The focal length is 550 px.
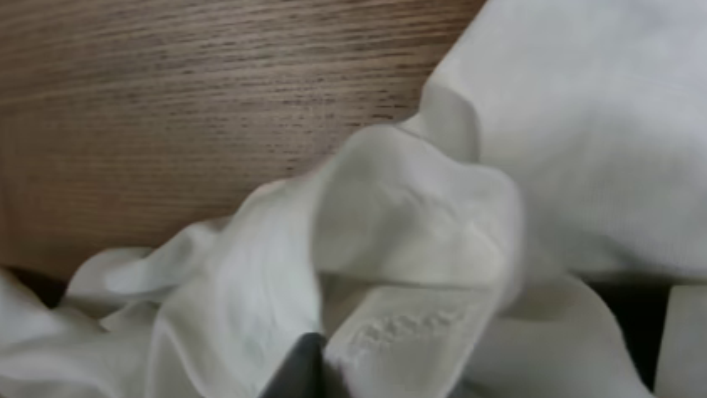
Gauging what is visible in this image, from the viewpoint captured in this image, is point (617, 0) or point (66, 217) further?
point (66, 217)

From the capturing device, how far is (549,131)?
0.333ft

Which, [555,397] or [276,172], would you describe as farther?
[276,172]

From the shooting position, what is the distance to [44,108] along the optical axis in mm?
181

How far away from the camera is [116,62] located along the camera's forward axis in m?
0.164

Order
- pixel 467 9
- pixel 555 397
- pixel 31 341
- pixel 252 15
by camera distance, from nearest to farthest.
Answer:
pixel 555 397
pixel 467 9
pixel 252 15
pixel 31 341

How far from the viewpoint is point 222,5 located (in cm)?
14.4

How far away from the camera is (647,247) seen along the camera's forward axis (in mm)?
97

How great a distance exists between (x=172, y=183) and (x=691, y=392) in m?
0.136

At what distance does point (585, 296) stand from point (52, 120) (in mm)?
169

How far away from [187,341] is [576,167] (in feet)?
0.300

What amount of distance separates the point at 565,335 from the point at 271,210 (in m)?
0.058

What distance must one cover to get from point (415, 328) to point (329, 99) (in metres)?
0.066

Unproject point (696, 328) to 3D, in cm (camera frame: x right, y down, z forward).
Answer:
(5.9, 2.2, 9.4)

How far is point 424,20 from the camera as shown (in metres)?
0.122

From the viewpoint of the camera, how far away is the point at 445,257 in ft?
0.325

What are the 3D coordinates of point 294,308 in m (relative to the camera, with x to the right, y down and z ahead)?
(-0.011, 0.020, 0.104)

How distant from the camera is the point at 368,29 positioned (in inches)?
5.03

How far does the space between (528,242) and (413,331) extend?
0.029 metres

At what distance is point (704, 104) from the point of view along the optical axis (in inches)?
3.59

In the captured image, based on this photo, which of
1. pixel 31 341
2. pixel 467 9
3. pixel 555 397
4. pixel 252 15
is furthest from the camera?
pixel 31 341

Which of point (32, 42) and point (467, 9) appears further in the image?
point (32, 42)

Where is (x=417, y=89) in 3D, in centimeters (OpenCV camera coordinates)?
(1.5, -2.6, 12.5)
